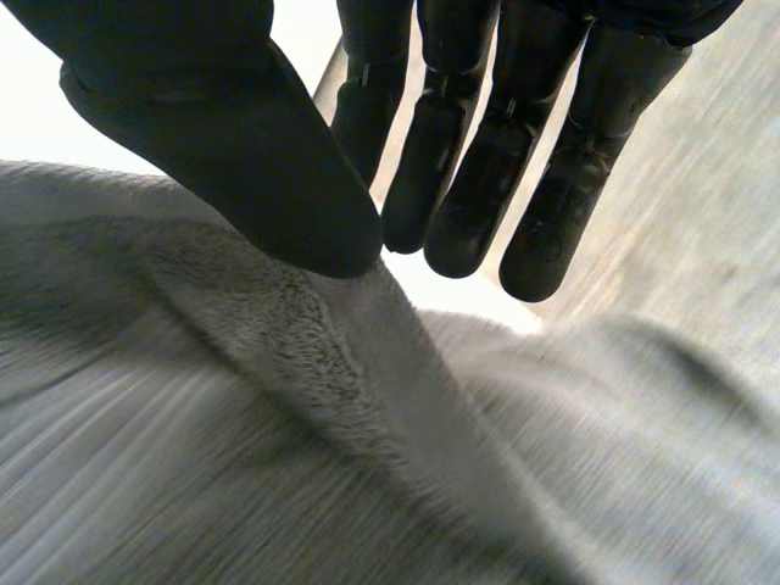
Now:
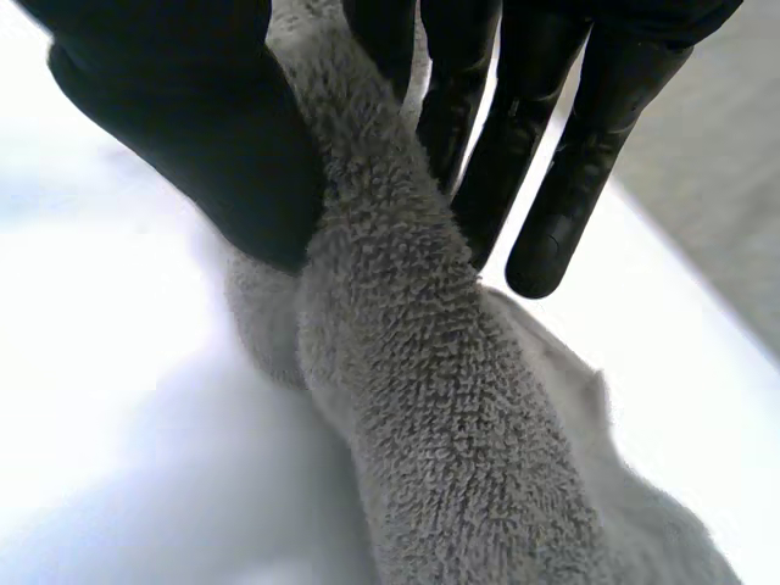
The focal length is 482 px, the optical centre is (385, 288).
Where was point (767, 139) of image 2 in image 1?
[636, 202]
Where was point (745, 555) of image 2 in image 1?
out of view
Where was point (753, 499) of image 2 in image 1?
out of view
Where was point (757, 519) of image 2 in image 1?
out of view
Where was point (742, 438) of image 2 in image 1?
out of view
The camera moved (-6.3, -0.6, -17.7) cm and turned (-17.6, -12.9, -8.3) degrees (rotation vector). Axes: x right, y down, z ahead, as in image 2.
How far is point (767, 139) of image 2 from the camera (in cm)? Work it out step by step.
Same point in image 1: (636, 202)
Lens distortion: small
With the camera's turn undone = (636, 202) rotated by (17.6, 12.9, 8.3) degrees = (862, 63)
Disparity in x = 862 − 767 = 95 px
Pixels from centre = 862 − 385 = 477 px
Depth = (focal length × move right − pixels from centre × move ahead) ÷ disparity = (482 × (-6.3) − 477 × (-17.7)) ÷ 95 = (-3036.6 − (-8442.9)) ÷ 95 = 5406.3 ÷ 95 = 56.9 cm
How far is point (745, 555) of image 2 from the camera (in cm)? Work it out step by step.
Same point in image 1: out of view, so can't triangulate
Depth ≈ 34.1 cm
